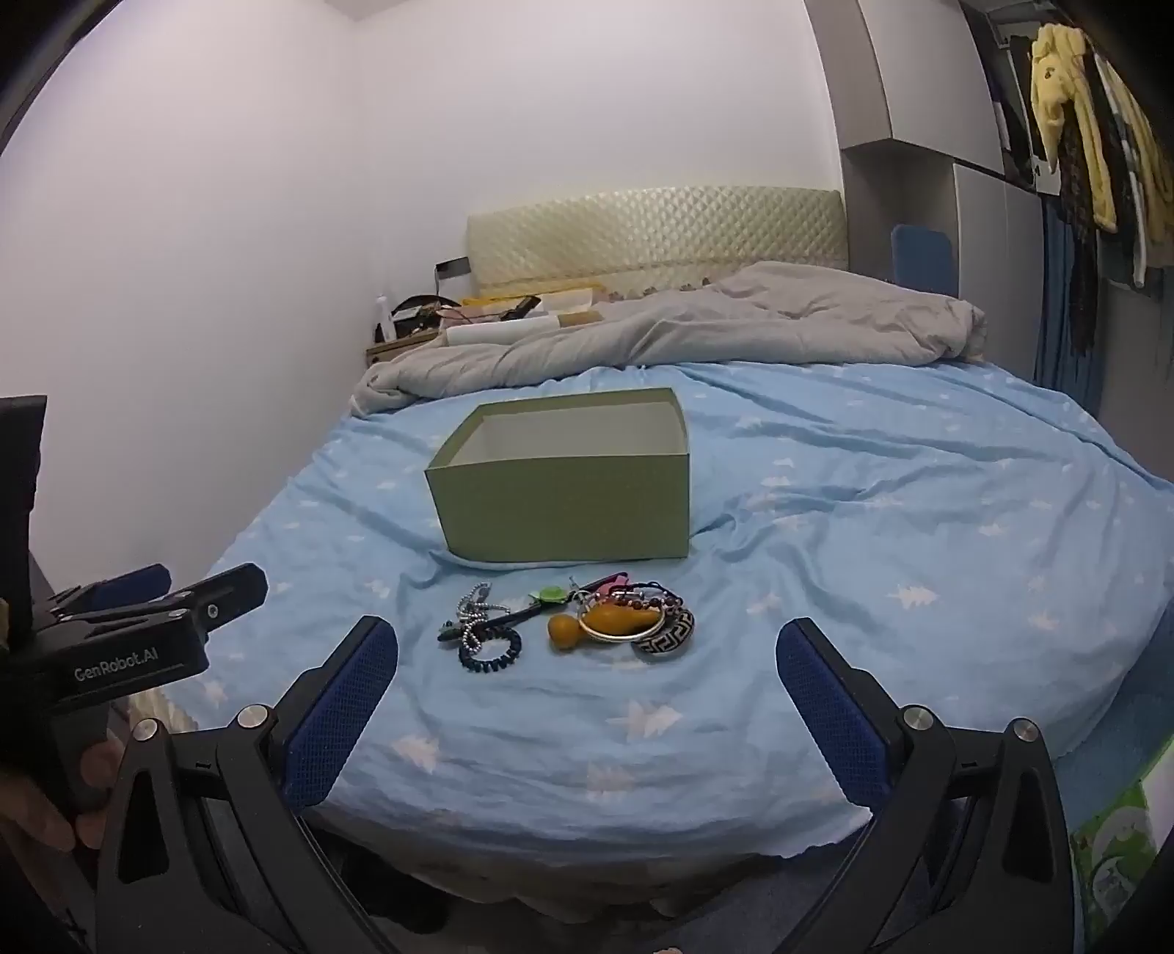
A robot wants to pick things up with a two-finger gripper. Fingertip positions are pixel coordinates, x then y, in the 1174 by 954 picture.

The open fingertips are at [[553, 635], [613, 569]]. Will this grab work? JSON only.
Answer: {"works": false, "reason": "finger_hits_object"}

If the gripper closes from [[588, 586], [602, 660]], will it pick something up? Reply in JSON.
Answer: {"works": true}

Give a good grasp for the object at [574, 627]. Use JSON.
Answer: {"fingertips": [[591, 659], [653, 591]]}

